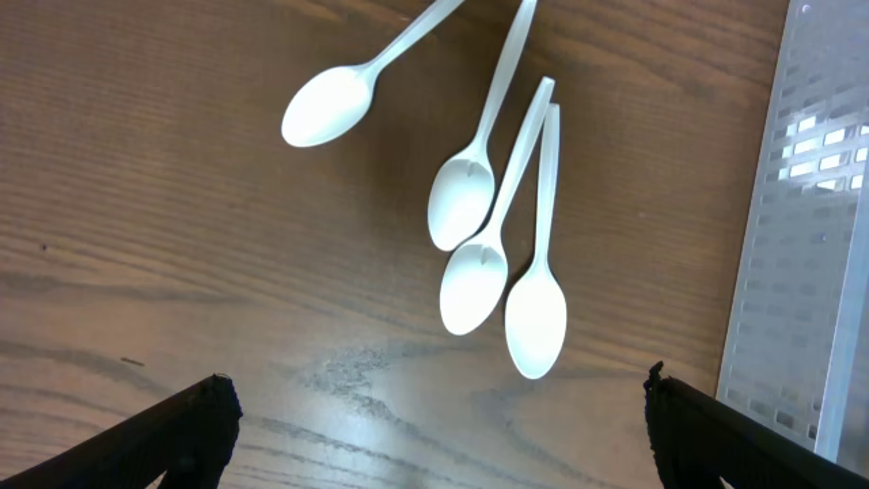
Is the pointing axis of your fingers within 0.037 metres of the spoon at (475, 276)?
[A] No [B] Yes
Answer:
[A]
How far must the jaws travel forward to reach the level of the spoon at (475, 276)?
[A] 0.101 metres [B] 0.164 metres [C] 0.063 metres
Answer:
[B]
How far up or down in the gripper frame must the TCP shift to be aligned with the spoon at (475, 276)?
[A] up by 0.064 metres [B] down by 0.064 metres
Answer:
[B]
